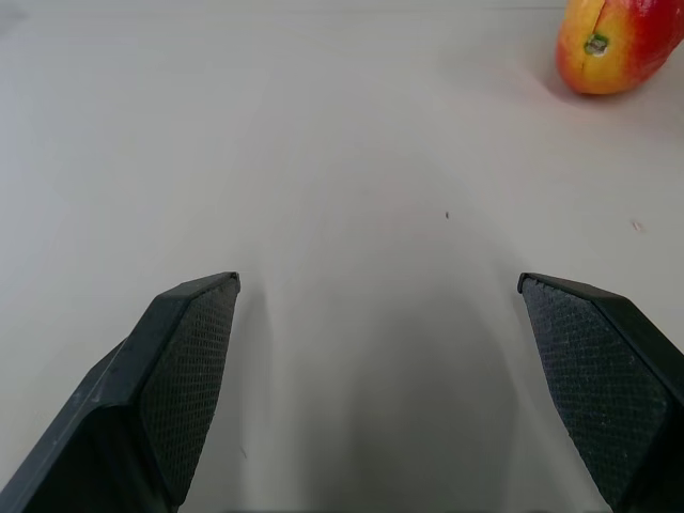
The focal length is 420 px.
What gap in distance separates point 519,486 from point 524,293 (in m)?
0.042

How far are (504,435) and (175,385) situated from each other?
0.235 ft

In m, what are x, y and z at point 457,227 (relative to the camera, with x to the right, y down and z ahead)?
(0.036, -0.010, 0.133)

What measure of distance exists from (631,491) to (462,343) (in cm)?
5.0

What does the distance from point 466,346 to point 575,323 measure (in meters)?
0.034

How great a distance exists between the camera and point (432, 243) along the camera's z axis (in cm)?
13.0

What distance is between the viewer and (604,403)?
6.9 centimetres

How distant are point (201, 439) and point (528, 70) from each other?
21.2 centimetres

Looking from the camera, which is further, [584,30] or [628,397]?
[584,30]

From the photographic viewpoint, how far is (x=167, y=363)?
0.210 ft

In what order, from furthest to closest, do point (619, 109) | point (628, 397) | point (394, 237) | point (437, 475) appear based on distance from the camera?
point (619, 109) → point (394, 237) → point (437, 475) → point (628, 397)

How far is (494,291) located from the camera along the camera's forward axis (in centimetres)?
11.8

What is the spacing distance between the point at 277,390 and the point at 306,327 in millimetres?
18

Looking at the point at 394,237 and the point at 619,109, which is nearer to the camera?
the point at 394,237

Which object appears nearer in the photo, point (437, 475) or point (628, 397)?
point (628, 397)

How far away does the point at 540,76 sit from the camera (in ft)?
0.657

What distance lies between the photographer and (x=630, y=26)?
0.159m

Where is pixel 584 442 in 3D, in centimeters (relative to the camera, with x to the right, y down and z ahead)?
(4.3, 3.3, 7.4)

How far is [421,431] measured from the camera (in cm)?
9.7

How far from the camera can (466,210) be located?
138mm

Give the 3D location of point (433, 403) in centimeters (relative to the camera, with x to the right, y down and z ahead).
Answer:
(2.2, 3.5, 10.0)

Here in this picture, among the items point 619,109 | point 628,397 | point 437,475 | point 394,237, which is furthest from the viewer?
point 619,109

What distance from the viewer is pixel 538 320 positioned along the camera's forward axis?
0.093 meters
